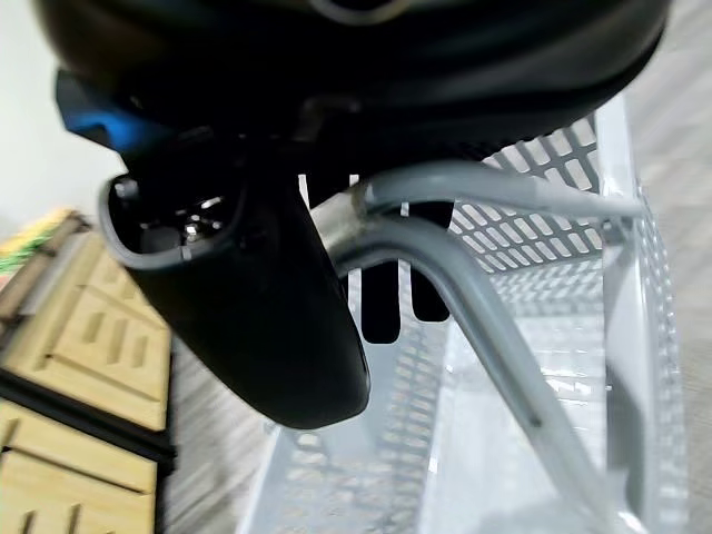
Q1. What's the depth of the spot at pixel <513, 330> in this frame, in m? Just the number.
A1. 0.090

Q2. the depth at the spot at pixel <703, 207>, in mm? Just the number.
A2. 715

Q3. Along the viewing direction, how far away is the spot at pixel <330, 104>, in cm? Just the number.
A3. 5.2

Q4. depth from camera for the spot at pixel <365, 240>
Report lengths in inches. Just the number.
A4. 3.1

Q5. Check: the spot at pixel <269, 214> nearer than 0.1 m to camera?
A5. yes

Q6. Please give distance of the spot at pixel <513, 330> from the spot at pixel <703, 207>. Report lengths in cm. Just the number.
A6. 96.3

